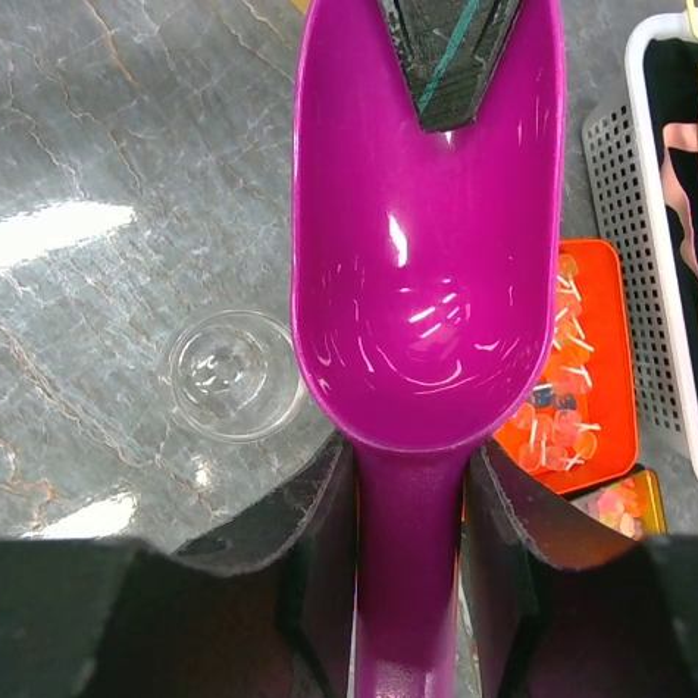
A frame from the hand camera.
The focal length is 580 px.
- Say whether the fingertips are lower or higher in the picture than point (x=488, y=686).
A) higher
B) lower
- A)
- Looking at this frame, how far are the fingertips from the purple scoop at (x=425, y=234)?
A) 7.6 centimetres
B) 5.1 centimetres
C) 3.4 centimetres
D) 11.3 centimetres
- B)
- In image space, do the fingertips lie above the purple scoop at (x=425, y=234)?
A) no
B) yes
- A)
